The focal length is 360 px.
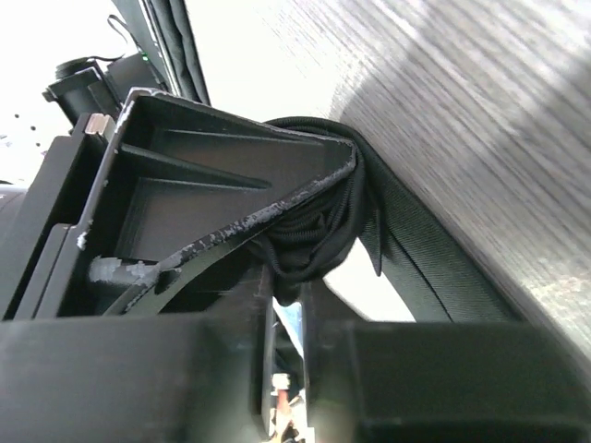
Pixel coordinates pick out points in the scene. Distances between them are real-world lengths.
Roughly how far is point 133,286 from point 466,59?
9.7 centimetres

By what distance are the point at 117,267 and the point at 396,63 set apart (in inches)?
3.71

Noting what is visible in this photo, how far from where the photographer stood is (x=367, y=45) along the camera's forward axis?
0.104 meters

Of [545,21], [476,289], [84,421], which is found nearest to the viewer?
[84,421]

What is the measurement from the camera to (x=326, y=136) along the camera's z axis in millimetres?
135

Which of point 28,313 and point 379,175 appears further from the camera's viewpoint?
point 379,175

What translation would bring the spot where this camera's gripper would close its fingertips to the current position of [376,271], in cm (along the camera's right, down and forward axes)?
(3.9, 0.5, 1.6)

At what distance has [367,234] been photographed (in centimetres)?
15.8

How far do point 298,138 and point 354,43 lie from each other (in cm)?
3.7

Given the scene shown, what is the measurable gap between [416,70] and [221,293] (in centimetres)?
10.6

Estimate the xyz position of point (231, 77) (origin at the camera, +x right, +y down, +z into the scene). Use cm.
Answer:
(-4.4, -9.6, 23.9)

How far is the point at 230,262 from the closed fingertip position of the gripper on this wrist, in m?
0.025

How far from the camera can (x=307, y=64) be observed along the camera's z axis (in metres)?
0.141

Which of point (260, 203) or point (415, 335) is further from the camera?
point (260, 203)

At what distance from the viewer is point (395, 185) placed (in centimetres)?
12.6

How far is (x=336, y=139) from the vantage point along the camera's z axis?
5.19 inches

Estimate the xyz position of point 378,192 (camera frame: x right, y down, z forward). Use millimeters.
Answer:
(31, -11, 139)

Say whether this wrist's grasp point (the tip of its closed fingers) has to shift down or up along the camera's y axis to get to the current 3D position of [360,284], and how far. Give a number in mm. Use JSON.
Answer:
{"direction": "down", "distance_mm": 21}

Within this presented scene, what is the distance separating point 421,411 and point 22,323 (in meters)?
0.038

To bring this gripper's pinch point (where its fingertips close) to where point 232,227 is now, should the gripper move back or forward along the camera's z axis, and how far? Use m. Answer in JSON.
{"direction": "back", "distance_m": 0.038}

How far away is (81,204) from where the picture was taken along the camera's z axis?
11.7 cm

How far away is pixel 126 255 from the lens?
110mm

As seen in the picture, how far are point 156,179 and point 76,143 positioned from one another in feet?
0.089

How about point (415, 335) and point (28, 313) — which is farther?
point (28, 313)

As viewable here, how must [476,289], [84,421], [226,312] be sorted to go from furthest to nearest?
[476,289], [226,312], [84,421]

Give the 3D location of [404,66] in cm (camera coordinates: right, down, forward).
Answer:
(2.9, -4.1, 9.6)

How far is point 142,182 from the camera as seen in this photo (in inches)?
4.84
